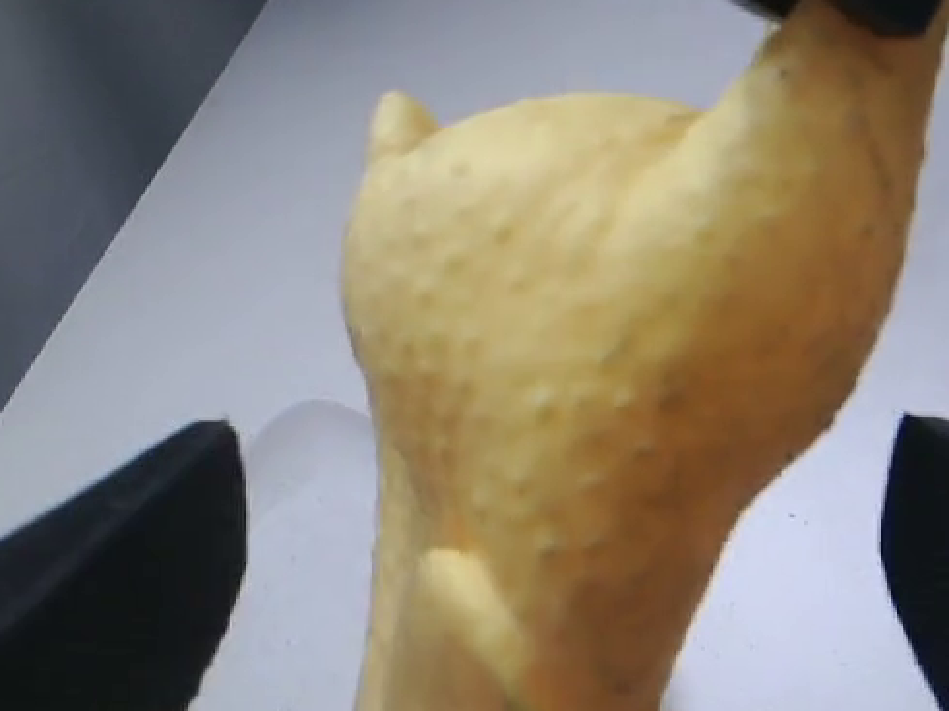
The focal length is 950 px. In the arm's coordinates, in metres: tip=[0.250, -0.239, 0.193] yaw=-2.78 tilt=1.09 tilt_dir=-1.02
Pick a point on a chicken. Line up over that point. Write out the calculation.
Chicken: pixel (601, 432)
Spot straight below the gripper: (570, 524)
Gap right in the picture ≈ 0.014 m
Gap up in the picture ≈ -0.008 m (as if seen from straight overhead; perspective puts the point's pixel above the landing spot)
Picture right, in the arm's axes = (cos(yaw), sin(yaw)) = (cos(-2.78), sin(-2.78)) = (-0.935, -0.354)
Picture up, in the arm's axes = (-sin(yaw), cos(yaw)) = (0.354, -0.935)
Move = gap right × picture right + gap up × picture up = 0.014 × (-0.935, -0.354) + (-0.008) × (0.354, -0.935) = (-0.016, 0.003) m
New position = tip + move = (0.250, -0.239) + (-0.016, 0.003) = (0.234, -0.236) m
Distance to move = √((-0.016)² + 0.003²) = 0.016 m
Lined up before moving (within 0.02 m)? 0.016 < 0.02, so yes
